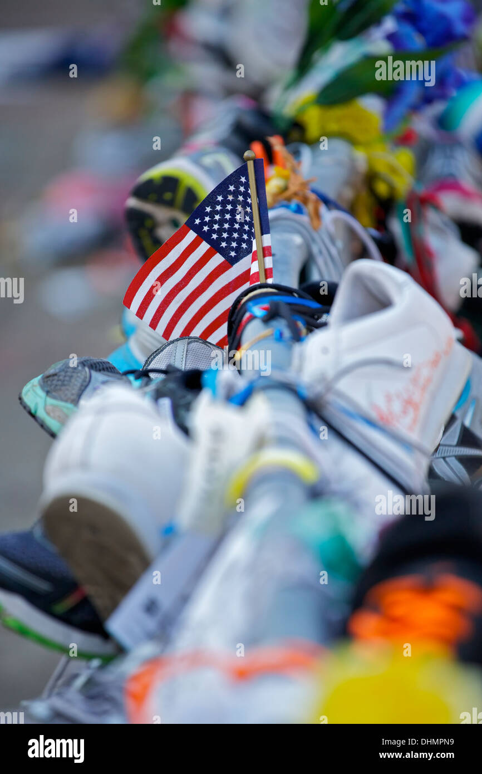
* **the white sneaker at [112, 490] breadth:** 8.5 cm.
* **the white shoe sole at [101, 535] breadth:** 8.1 cm.
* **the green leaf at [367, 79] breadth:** 4.2 cm.
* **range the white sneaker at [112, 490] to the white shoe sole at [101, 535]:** 3.5 cm.
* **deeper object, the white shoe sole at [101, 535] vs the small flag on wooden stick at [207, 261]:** The small flag on wooden stick.
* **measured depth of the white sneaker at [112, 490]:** 91.3 cm.
